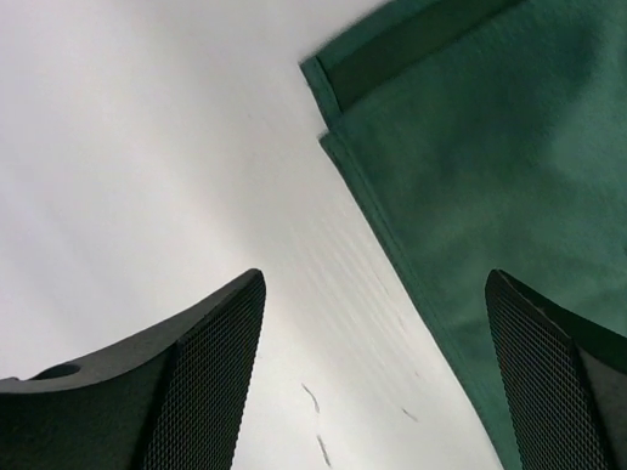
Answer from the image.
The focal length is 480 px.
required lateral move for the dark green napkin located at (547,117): Right
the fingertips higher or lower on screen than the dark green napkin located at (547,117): Lower
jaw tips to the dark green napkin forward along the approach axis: 2 in
